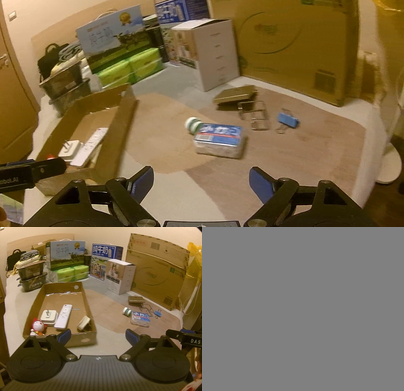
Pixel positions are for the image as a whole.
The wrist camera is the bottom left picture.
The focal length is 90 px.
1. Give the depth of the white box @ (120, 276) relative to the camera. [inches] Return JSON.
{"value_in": 19.4}
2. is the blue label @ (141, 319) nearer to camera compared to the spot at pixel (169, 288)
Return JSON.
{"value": true}
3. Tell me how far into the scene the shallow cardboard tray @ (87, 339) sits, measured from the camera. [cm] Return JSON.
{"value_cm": 25.0}
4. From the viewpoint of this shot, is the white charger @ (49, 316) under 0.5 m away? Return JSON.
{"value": true}
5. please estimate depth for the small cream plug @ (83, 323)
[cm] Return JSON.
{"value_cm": 29.2}
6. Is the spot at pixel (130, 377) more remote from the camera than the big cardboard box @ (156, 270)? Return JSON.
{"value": false}
